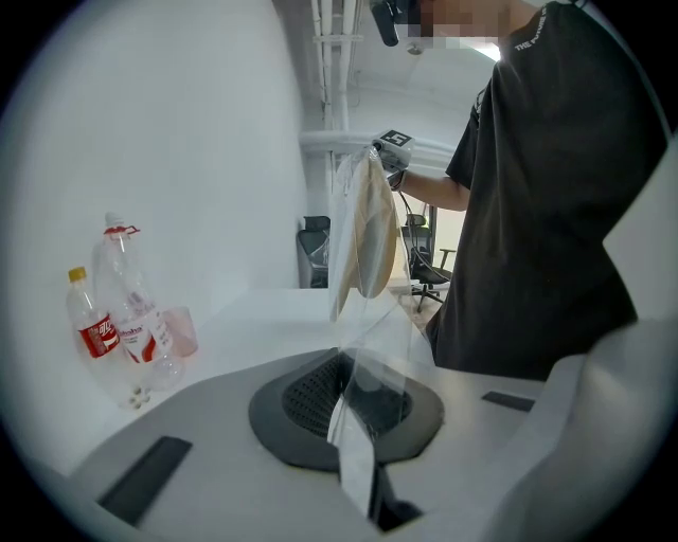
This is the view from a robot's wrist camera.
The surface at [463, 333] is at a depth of 0.19 metres.
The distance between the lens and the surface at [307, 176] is 1.96 metres.
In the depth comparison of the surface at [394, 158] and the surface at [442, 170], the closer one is the surface at [394, 158].
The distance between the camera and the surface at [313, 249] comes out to 1.56 metres.
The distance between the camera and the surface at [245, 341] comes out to 0.33 metres.
